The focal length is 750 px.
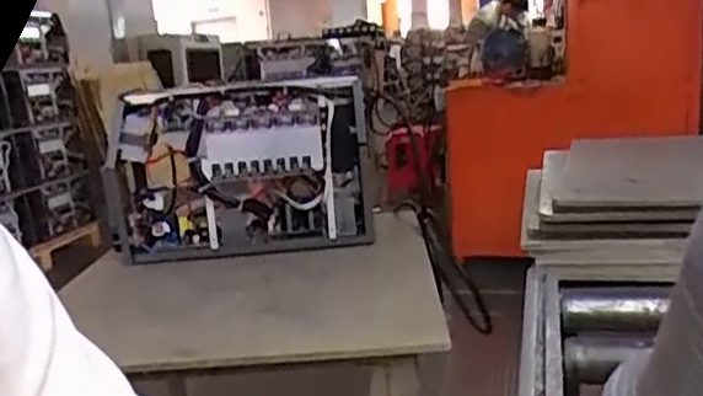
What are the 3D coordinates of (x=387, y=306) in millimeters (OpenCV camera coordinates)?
(48, 144, 994)

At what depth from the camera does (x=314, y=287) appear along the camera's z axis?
3.708 feet

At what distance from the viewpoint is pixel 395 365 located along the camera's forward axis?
37.21 inches

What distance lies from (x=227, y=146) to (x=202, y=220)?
0.151m

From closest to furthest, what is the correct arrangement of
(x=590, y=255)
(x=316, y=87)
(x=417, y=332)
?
(x=417, y=332) < (x=590, y=255) < (x=316, y=87)

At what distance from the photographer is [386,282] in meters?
1.063

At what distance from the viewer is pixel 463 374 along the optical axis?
203.4 cm

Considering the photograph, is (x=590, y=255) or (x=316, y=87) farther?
(x=316, y=87)

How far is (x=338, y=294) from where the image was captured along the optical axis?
3.568 feet

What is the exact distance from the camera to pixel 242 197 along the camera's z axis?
137.5 cm

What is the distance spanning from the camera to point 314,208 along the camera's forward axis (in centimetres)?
138.2

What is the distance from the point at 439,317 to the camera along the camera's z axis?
94.9cm

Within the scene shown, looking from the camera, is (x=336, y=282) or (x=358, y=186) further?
(x=358, y=186)

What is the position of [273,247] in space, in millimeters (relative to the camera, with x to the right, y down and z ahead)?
(-141, 90, 1358)

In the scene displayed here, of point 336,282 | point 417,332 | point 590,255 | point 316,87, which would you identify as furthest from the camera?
point 316,87

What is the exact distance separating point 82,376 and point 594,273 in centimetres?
88.3

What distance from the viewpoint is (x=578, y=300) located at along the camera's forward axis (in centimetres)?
96.1

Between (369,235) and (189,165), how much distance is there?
1.146 feet

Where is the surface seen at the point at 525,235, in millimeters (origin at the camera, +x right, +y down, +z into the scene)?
(253, 54, 1090)

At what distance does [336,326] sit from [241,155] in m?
0.464

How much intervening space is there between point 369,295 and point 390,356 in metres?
0.155

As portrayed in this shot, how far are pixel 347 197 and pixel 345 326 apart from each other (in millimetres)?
423

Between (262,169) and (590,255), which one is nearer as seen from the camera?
(590,255)
